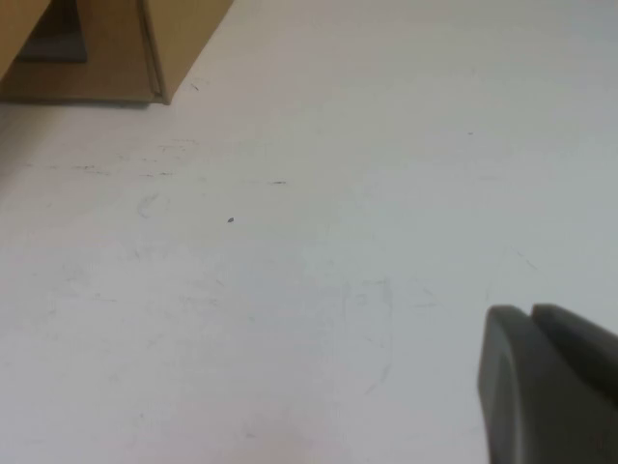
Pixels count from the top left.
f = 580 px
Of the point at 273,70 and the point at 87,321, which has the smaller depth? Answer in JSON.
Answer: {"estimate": "point at 87,321"}
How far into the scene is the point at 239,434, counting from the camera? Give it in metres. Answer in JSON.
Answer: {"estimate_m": 0.249}
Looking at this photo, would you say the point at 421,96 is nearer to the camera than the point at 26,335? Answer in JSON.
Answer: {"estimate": false}
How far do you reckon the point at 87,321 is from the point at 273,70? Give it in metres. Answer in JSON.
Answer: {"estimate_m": 0.307}
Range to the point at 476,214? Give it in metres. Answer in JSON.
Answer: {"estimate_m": 0.357}
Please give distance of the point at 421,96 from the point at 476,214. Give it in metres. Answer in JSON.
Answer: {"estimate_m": 0.157}
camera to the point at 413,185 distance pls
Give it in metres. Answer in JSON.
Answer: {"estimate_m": 0.383}
